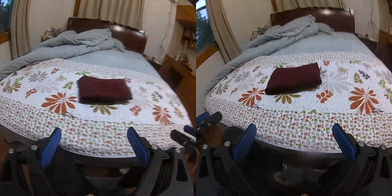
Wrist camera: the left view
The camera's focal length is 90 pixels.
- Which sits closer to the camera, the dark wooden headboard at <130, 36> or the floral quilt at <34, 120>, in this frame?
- the floral quilt
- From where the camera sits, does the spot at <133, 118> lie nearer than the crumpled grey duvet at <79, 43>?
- yes
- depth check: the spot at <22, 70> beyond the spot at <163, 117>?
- yes
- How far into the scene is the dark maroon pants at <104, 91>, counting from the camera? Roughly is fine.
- roughly 49 cm
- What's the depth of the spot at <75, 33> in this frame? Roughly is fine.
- roughly 155 cm
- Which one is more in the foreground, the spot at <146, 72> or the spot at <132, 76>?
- the spot at <132, 76>
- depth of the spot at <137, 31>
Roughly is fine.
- roughly 151 cm
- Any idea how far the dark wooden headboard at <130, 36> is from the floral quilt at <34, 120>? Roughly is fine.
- roughly 216 cm
